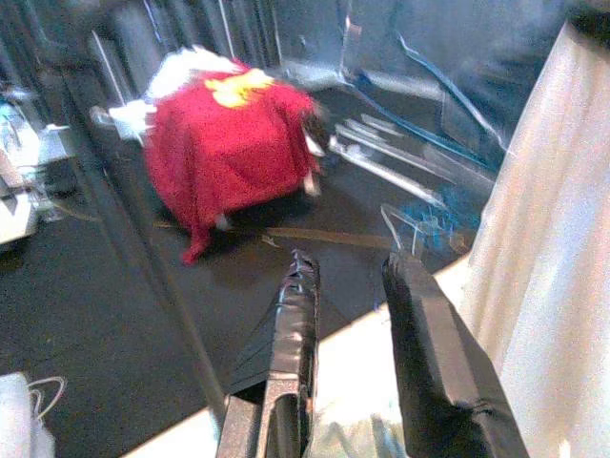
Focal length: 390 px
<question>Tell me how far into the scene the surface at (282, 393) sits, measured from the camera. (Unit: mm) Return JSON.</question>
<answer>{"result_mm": 62}</answer>
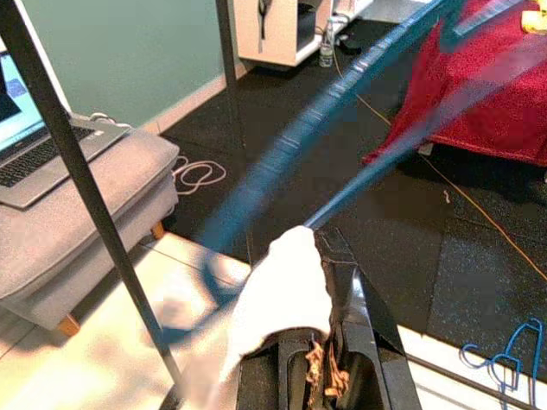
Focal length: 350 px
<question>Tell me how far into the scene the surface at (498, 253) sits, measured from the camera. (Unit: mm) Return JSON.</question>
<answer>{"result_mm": 1073}</answer>
